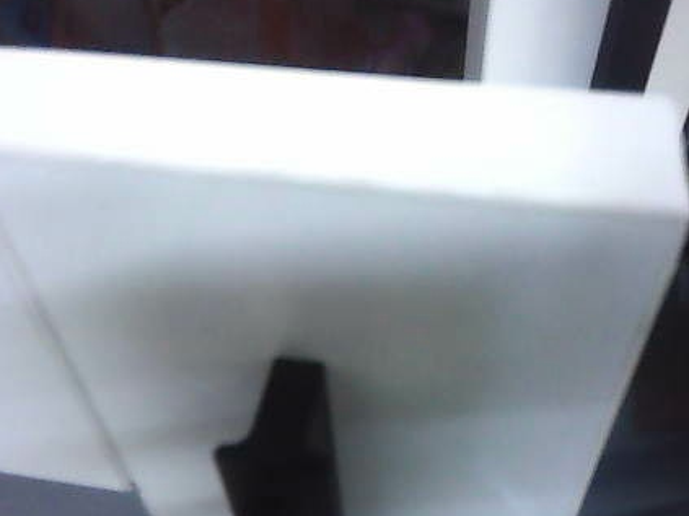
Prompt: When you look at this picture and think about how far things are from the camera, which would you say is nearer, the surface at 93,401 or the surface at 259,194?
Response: surface at 259,194

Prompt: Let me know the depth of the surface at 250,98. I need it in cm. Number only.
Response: 6.6

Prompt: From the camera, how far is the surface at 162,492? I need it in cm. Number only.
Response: 10.0

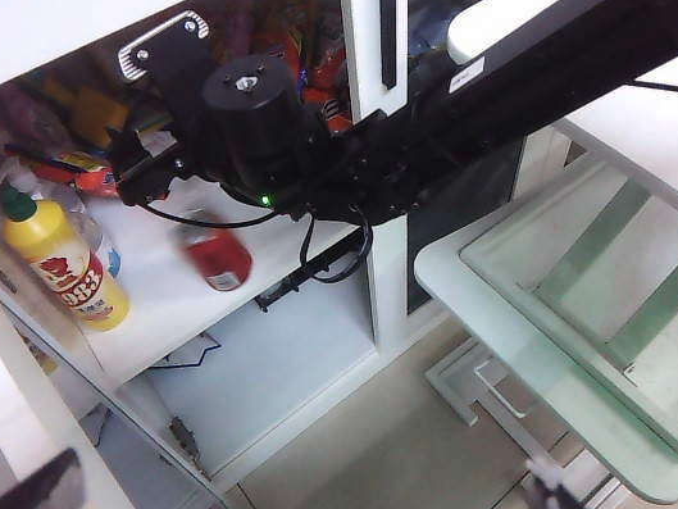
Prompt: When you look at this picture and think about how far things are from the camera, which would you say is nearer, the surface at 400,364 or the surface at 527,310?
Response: surface at 527,310

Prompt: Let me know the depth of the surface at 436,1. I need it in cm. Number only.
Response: 89.0

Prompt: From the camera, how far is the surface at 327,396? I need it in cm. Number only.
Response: 113.7

